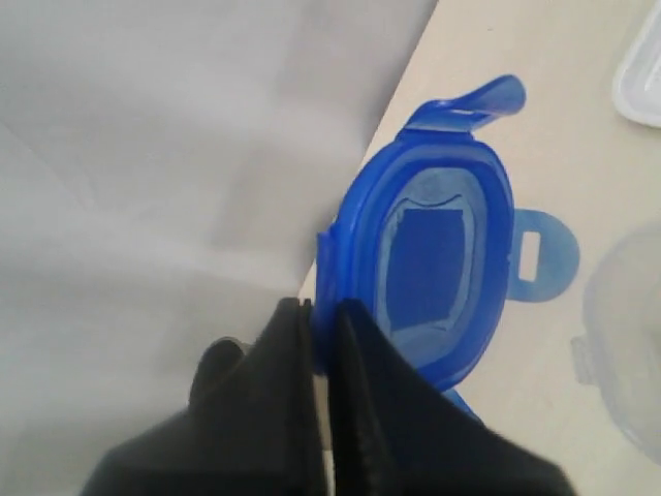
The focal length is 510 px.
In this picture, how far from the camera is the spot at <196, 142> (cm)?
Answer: 45.6 centimetres
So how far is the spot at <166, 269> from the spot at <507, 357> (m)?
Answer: 0.309 metres
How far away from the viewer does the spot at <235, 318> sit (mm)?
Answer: 541 millimetres
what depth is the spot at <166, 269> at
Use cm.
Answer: 48.2 centimetres
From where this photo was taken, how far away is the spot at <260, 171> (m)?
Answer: 0.496 metres
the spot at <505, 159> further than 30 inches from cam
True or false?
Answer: false
